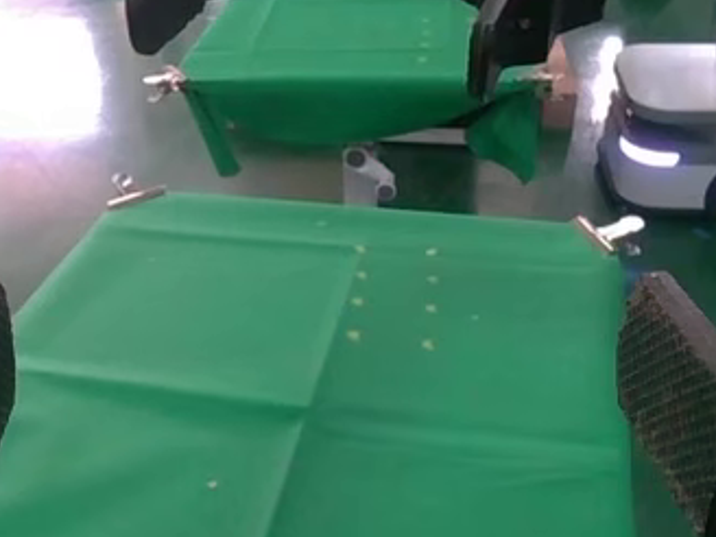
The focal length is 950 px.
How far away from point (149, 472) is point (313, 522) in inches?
5.34

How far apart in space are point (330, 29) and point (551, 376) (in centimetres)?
88.6

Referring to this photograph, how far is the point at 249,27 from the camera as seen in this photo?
1569 mm

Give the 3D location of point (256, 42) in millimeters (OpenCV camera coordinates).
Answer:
(-166, -362, 1509)

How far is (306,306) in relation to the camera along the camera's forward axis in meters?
0.929

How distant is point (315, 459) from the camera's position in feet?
2.493

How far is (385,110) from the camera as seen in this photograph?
1434mm

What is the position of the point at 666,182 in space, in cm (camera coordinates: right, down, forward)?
(65.9, -18.8, 213.5)

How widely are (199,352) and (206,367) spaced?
0.069ft

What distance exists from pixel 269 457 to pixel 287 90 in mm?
788

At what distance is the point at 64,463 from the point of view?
0.735 m

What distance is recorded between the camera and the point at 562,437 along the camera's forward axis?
79.9 centimetres

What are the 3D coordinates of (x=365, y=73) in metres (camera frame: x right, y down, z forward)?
(0.007, -0.292, 1.427)

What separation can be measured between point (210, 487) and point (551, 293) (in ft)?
1.357

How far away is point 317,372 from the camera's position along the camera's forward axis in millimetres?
847

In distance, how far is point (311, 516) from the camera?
2.338 feet

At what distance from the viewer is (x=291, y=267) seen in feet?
3.229
